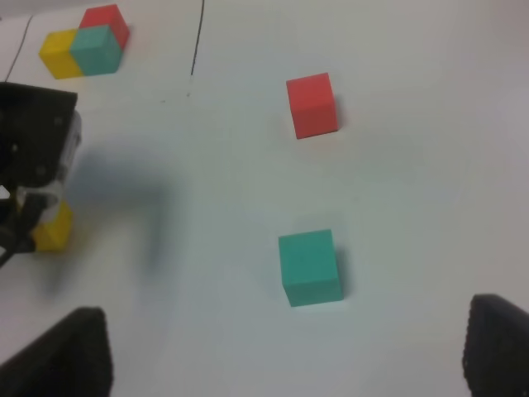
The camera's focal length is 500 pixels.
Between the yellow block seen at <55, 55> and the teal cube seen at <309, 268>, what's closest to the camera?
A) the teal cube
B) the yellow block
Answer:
A) the teal cube
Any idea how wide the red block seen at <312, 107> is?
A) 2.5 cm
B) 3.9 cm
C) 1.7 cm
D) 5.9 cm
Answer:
B) 3.9 cm
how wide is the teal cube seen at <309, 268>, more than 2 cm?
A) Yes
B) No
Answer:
A) Yes
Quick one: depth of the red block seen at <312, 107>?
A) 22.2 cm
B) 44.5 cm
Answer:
B) 44.5 cm
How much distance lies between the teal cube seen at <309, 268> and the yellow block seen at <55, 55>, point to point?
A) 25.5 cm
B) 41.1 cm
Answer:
B) 41.1 cm
